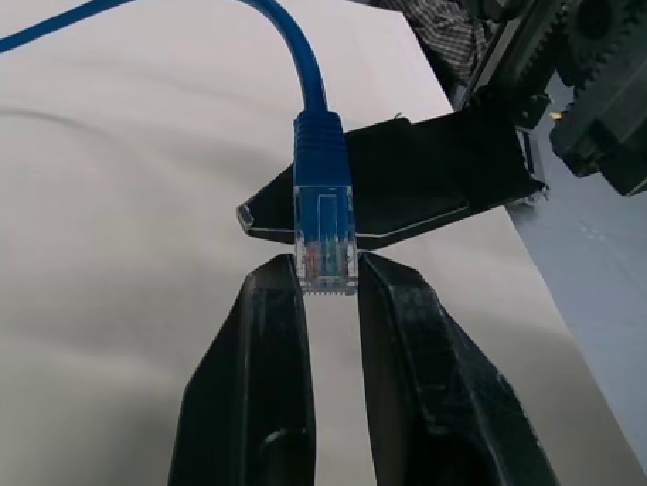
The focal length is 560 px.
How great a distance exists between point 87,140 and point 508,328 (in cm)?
18.9

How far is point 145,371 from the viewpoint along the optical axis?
153mm

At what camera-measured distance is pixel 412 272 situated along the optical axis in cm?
9.0

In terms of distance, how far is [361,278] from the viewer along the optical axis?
96 millimetres

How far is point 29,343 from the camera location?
0.489ft

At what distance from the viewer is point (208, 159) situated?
24.7 cm

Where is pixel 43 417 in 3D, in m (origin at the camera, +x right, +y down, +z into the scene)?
(-0.070, 0.044, 0.133)

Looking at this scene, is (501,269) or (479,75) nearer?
(479,75)

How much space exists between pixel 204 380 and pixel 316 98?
7.2 cm

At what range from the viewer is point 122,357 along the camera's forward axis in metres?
0.154

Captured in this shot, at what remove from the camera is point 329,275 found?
3.73 inches

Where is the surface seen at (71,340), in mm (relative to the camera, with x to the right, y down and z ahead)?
(-72, 28, 154)

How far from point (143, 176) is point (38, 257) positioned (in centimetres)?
6.2

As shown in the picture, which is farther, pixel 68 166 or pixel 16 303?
pixel 68 166

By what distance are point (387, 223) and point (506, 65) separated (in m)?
0.051

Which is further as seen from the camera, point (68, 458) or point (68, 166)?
point (68, 166)

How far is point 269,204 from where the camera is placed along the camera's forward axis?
0.389 feet

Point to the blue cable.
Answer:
(326, 207)
